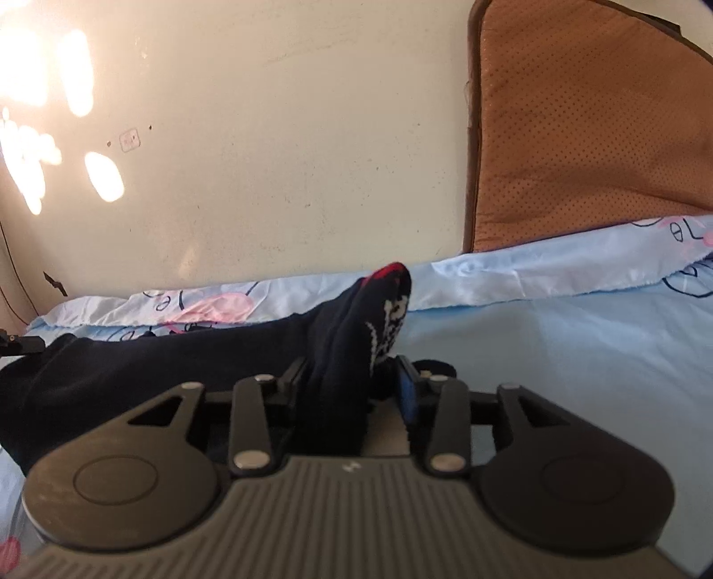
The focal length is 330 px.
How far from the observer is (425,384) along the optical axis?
97 millimetres

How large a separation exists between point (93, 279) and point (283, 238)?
36.7 cm

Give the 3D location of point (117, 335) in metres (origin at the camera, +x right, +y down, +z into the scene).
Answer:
(-0.294, 0.057, 0.341)

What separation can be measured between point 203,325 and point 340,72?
28.2 cm

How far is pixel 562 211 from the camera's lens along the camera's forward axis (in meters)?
0.267

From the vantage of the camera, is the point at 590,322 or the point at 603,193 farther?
the point at 603,193

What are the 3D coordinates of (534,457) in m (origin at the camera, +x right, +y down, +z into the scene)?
(0.037, 0.033, 0.053)

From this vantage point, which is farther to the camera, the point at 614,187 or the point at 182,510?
the point at 614,187

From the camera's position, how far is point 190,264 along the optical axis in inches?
15.22

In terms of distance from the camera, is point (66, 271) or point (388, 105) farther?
point (66, 271)

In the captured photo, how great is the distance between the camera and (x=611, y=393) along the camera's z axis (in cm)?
15.0

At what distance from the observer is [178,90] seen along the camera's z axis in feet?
0.881

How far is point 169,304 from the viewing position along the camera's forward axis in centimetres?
38.1

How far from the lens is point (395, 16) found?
0.213 metres

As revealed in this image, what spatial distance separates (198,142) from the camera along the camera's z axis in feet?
0.986

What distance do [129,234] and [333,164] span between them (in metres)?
0.296

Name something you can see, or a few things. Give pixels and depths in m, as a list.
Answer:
- brown cushion [588,133]: 0.215 m

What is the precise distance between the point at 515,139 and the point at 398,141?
0.347ft
